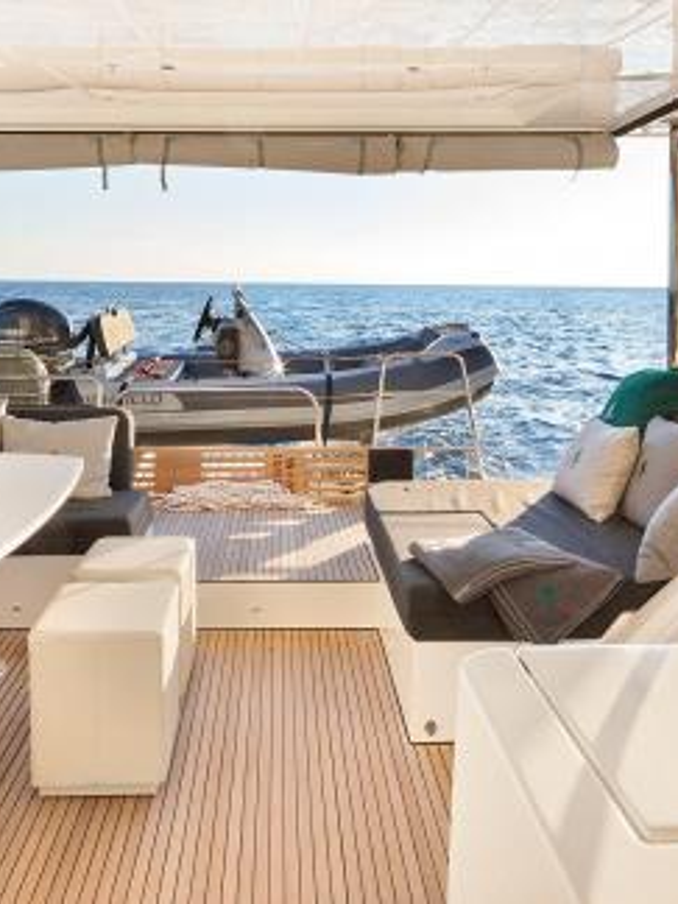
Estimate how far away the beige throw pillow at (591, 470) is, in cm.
358.6
